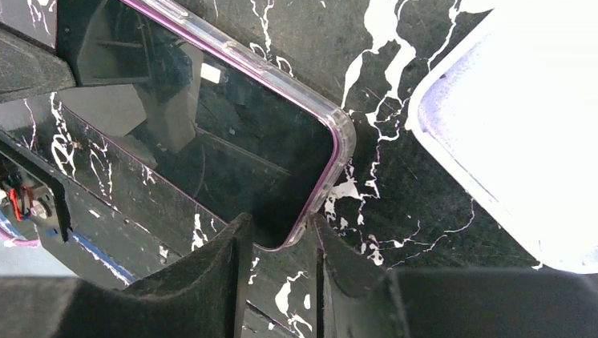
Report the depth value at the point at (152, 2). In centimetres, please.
It's 14.0 cm away.
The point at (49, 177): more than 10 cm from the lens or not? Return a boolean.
True
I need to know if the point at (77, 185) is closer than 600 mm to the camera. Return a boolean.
True
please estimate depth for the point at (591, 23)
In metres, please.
I'd estimate 0.086 m.
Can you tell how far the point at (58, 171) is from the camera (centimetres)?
It's 27.2 cm away.
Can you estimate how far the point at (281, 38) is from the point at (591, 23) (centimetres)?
Roughly 9.2 cm in a straight line.
